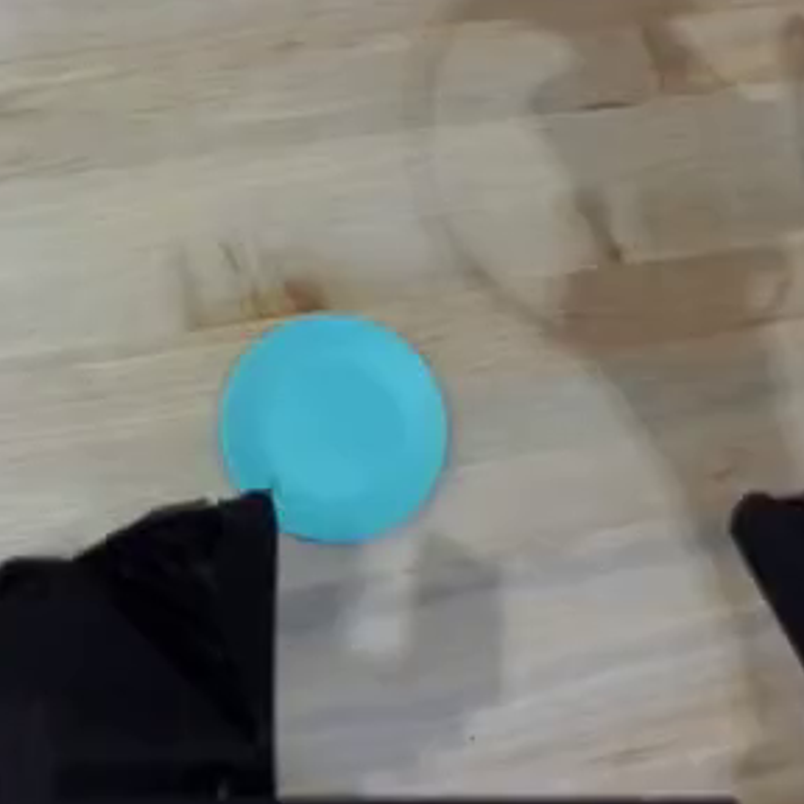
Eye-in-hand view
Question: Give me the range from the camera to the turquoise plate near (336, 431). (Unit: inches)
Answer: About 20.1 in from the camera.

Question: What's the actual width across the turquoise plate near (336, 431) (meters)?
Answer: It's about 0.116 m across.

